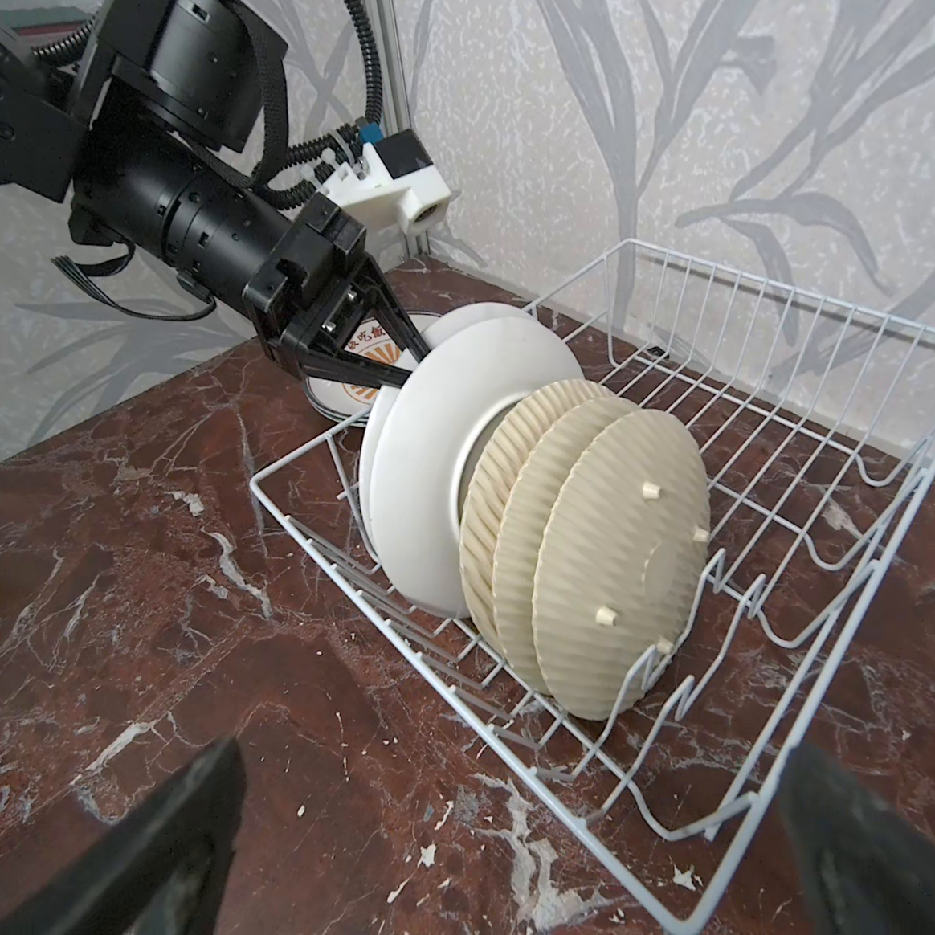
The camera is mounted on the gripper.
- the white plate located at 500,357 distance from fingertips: 26.3 centimeters
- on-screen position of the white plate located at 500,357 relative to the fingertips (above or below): above
